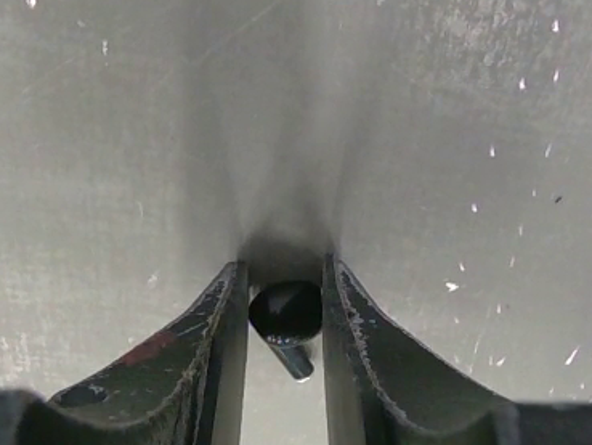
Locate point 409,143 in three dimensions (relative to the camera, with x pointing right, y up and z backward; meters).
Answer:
(0.024, 0.017, -0.134)

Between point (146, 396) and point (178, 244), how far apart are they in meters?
0.075

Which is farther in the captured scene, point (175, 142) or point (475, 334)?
point (475, 334)

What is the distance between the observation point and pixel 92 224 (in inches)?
5.71

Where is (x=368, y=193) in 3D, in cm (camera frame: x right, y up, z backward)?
(1.6, 0.7, -14.1)

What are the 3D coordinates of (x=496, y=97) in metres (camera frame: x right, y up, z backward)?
(0.042, 0.026, -0.129)

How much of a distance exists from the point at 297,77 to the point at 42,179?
0.061 metres

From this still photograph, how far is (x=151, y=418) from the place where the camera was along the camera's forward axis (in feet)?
0.209

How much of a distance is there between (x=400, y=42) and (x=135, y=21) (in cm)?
5.2

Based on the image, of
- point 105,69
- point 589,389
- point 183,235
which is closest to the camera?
point 105,69

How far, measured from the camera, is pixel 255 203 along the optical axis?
0.142 meters

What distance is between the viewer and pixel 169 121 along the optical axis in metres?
0.132

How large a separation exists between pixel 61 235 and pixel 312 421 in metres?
0.085

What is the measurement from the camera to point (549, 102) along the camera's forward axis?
129mm

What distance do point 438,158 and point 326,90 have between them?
0.029m

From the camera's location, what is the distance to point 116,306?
0.157 meters

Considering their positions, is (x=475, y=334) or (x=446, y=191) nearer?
(x=446, y=191)

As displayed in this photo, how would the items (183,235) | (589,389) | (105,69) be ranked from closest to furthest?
(105,69) < (183,235) < (589,389)

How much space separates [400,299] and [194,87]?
0.234ft

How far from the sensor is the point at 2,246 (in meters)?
0.148

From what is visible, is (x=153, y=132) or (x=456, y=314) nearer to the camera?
(x=153, y=132)

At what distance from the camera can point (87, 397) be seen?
0.074 m

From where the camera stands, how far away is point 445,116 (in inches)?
5.16
